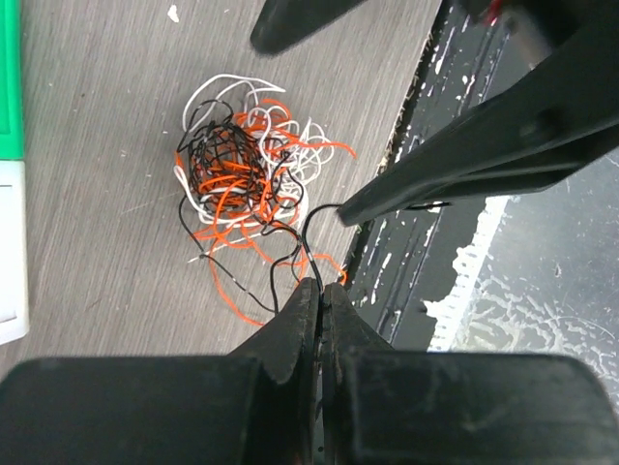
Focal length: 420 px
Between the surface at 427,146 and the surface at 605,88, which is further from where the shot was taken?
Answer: The surface at 427,146.
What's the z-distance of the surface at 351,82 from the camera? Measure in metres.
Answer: About 0.343 metres.
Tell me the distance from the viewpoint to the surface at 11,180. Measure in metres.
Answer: About 0.266 metres.
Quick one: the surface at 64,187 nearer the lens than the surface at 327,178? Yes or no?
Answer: Yes.
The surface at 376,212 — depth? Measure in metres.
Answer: About 0.141 metres.
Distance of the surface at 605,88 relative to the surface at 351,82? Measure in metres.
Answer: About 0.279 metres.
